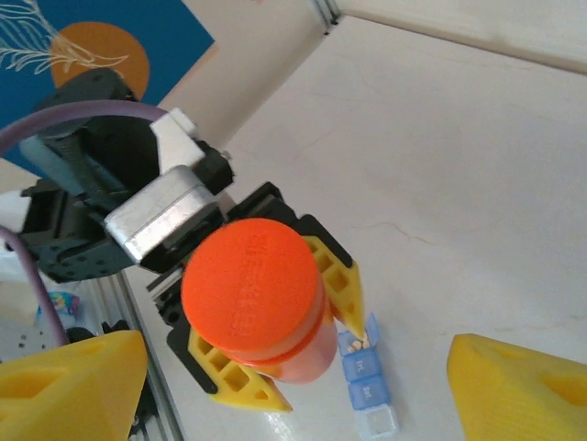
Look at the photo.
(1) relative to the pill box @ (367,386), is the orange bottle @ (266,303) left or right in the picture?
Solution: left
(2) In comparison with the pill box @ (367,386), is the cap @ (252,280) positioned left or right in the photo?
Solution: left
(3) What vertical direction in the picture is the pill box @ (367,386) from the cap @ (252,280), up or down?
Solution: down
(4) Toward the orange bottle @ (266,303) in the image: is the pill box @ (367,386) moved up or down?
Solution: up
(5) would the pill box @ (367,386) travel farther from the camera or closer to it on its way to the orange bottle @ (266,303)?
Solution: closer
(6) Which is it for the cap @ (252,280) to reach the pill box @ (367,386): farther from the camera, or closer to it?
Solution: farther
